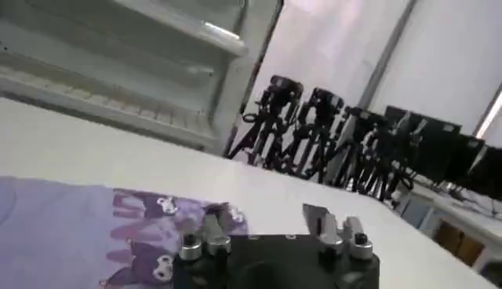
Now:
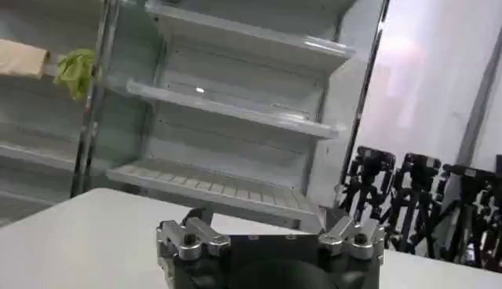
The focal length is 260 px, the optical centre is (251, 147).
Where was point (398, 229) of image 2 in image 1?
[297, 162]
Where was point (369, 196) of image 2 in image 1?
[274, 127]
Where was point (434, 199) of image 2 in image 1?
[332, 137]
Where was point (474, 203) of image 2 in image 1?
[362, 142]
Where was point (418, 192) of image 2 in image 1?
[319, 128]
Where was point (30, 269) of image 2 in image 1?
out of view
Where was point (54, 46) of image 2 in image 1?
out of view
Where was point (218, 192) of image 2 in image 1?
[97, 103]
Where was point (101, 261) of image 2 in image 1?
out of view
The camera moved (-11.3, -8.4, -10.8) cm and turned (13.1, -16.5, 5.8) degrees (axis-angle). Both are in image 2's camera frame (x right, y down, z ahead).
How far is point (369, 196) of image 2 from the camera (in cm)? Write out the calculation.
Same point in image 1: (274, 127)
Lens distortion: small
Without the rotation = (274, 127) rotated by (-13.1, 16.5, -5.8) degrees = (355, 181)
Shift in y = 181 − 196 = -15 px
Pixels from centre = 181 − 147 = 34 px
Depth = (focal length × move down − pixels from centre × move ahead) ÷ shift = (260 × (-8.4) − 34 × (-10.8)) ÷ (-15) = (-2184 − (-367.2)) ÷ (-15) = -1816.8 ÷ (-15) = 121.1 cm
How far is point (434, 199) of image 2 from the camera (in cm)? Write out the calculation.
Same point in image 1: (332, 137)
Lens distortion: small
Without the rotation = (332, 137) rotated by (-13.1, 16.5, -5.8) degrees = (429, 187)
Shift in y = 187 − 199 = -12 px
Pixels from centre = 187 − 147 = 40 px
Depth = (focal length × move down − pixels from centre × move ahead) ÷ shift = (260 × (-8.4) − 40 × (-10.8)) ÷ (-12) = (-2184 − (-432)) ÷ (-12) = -1752 ÷ (-12) = 146.0 cm
